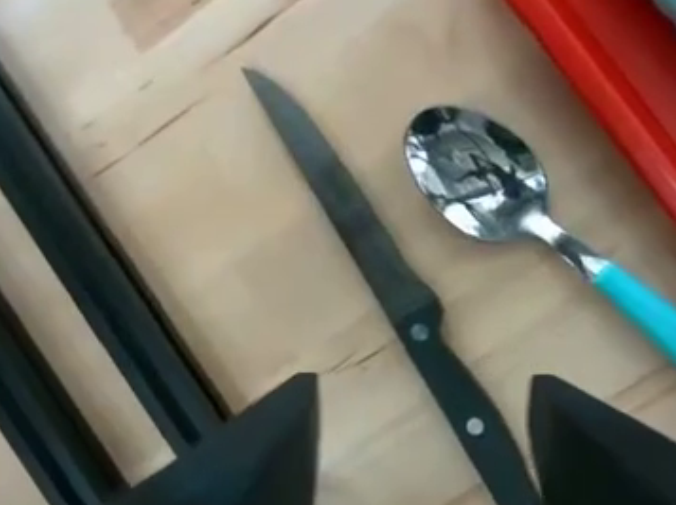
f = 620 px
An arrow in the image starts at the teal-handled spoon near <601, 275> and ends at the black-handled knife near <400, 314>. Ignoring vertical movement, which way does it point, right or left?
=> left
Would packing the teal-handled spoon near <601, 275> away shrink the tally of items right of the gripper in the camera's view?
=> yes
